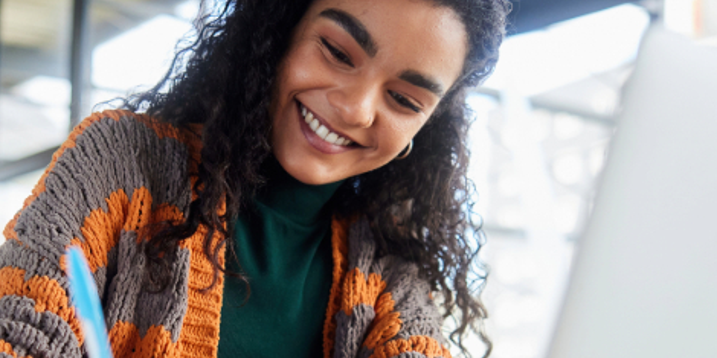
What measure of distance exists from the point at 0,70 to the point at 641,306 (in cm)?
527

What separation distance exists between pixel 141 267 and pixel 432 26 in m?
0.39

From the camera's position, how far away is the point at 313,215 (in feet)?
3.20

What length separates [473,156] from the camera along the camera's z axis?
115cm

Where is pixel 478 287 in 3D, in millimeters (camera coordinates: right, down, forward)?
(161, 146, 1101)

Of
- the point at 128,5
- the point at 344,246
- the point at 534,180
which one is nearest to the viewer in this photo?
the point at 344,246

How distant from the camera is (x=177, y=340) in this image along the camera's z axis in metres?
0.80

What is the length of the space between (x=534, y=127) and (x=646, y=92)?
274cm

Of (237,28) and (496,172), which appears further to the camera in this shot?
(496,172)

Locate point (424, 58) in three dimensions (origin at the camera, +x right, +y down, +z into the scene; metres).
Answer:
(0.07, -0.13, 0.85)

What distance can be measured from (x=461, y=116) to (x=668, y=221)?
706 millimetres

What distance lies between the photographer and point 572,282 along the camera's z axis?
394 millimetres

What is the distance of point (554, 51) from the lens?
2321mm

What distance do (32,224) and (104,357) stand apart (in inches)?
15.4

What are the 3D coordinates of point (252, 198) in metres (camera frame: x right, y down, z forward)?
(-0.12, 0.02, 0.92)

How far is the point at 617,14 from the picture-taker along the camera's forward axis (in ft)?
5.99

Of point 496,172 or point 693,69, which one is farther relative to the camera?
point 496,172

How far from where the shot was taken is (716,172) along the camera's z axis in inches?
15.8

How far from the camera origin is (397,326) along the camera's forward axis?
91cm

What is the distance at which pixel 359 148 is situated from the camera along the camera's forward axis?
911 millimetres

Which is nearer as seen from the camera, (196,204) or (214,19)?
(196,204)

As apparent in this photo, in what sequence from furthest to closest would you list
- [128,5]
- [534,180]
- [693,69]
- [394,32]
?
[128,5]
[534,180]
[394,32]
[693,69]

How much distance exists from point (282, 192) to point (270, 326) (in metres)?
0.16
